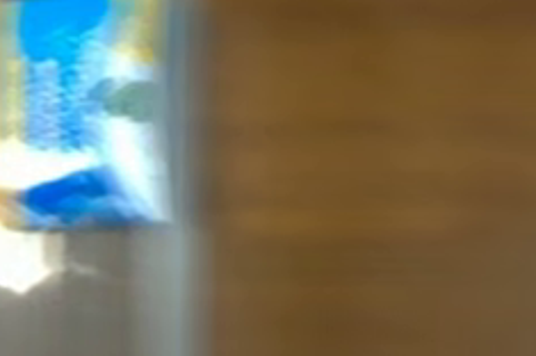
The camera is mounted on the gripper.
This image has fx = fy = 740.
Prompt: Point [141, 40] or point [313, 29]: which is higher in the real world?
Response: point [141, 40]

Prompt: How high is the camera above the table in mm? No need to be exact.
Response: 366

